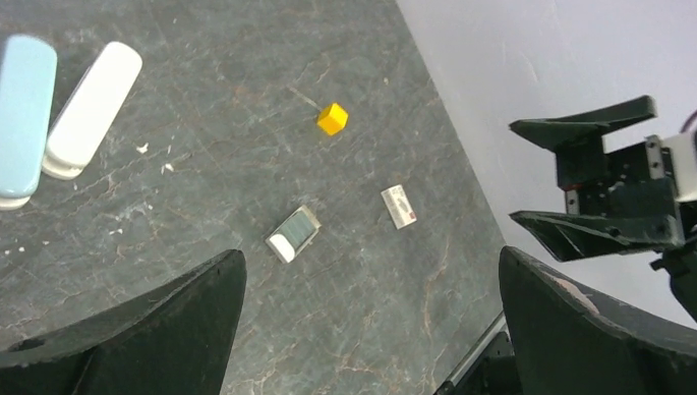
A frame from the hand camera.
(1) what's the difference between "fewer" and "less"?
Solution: "Fewer" is generally used for things you can count, and "less" for things you can't.
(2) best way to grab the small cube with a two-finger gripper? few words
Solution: Pinch opposite flat sides gently
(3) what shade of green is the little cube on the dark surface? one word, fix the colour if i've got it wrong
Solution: Yellow
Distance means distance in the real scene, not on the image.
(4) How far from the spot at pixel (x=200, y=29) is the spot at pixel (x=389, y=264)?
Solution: Approximately 34.1 cm.
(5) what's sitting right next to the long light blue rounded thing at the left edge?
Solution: A long white rounded object is right next to it.
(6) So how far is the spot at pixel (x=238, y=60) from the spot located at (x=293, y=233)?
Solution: Approximately 20.6 cm.
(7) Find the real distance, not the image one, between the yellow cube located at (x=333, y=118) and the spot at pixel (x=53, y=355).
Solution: Approximately 48.7 cm.
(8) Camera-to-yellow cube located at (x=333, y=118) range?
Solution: Approximately 53.7 cm.
